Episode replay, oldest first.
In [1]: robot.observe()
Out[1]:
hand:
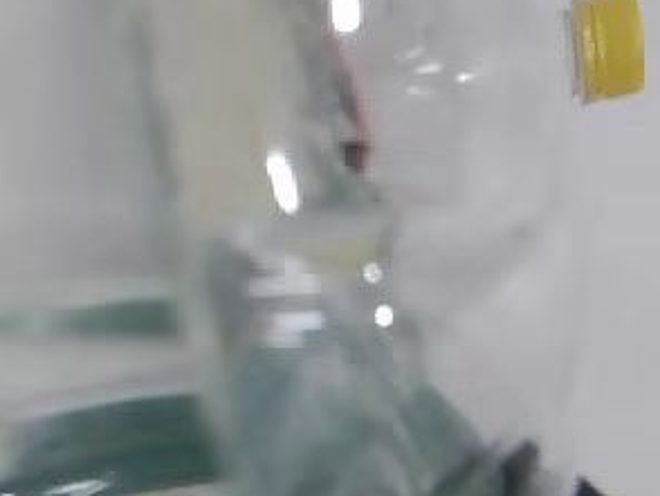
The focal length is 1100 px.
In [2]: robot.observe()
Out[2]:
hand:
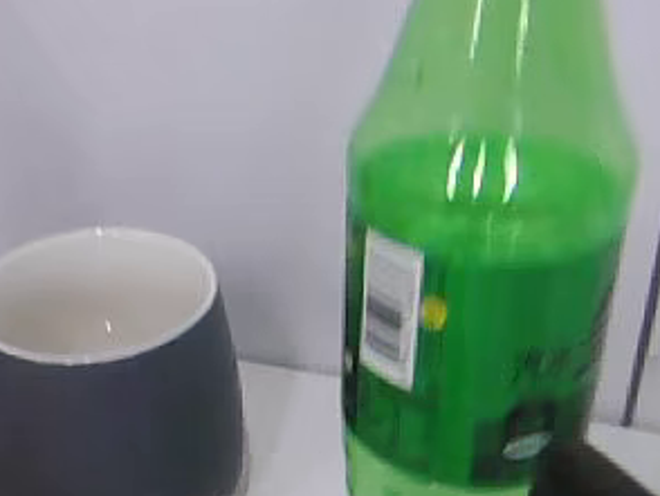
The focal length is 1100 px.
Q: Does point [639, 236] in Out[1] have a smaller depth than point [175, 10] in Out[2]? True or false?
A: False.
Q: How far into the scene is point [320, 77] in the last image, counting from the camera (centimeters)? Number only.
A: 38.5
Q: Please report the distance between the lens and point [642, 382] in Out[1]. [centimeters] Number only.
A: 46.3
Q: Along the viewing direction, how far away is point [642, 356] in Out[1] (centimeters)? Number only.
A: 46.2
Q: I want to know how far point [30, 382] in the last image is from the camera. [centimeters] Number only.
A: 31.1
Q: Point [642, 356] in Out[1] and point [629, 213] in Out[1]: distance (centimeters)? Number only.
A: 5.9
